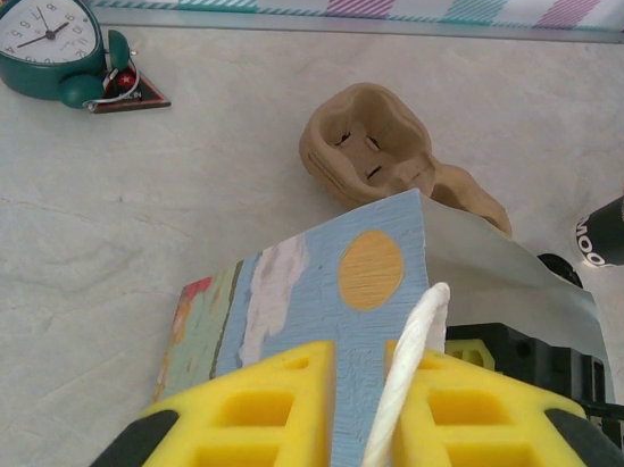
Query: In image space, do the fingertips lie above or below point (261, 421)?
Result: Above.
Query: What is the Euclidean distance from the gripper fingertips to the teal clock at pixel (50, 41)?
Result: 16.2 in.
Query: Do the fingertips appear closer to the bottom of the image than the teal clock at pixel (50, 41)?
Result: Yes.
